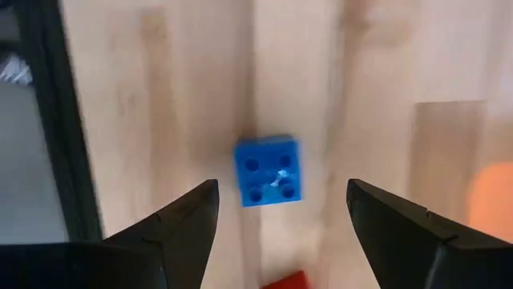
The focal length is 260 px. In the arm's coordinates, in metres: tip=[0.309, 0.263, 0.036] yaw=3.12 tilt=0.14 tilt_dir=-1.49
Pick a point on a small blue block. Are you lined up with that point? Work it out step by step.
Small blue block: pixel (268, 170)
Spot straight below the gripper: (283, 174)
Gap right in the picture ≈ -0.007 m
Gap up in the picture ≈ 0.002 m
Picture right, in the arm's axes = (cos(yaw), sin(yaw)) = (cos(3.12), sin(3.12)) = (-1.000, 0.022)
Picture up, in the arm's axes = (-sin(yaw), cos(yaw)) = (-0.022, -1.000)
Move = gap right × picture right + gap up × picture up = -0.007 × (-1.000, 0.022) + 0.002 × (-0.022, -1.000) = (0.007, -0.002) m
Goal = tip + move = (0.309, 0.263) + (0.007, -0.002) = (0.316, 0.261) m
Length of the move = √(0.007² + (-0.002)²) = 0.007 m
Lined up (within 0.02 m)? 0.007 < 0.02, so yes
